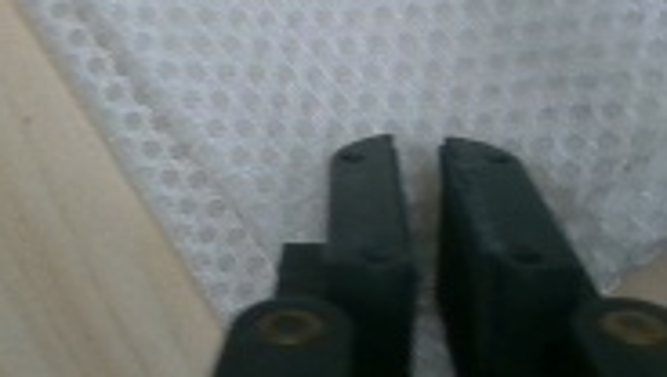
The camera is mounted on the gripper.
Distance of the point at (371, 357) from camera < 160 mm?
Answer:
Yes
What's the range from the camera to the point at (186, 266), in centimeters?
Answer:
12.1 cm
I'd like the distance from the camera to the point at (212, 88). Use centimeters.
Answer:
11.8 cm
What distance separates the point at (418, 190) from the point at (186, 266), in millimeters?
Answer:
40 mm
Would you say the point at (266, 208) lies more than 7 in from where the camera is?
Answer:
No
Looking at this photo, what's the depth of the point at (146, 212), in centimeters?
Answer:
12.2 cm
